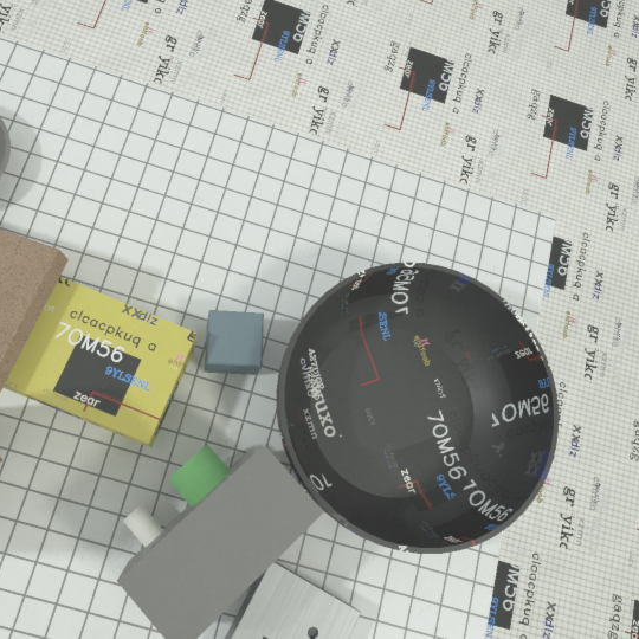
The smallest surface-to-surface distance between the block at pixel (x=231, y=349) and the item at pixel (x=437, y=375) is 0.012 m.
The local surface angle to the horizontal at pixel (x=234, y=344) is 0 degrees.
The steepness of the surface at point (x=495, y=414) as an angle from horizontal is 47 degrees.
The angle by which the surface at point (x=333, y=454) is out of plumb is 89 degrees.
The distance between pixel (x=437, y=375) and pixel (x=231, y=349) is 0.151 m.
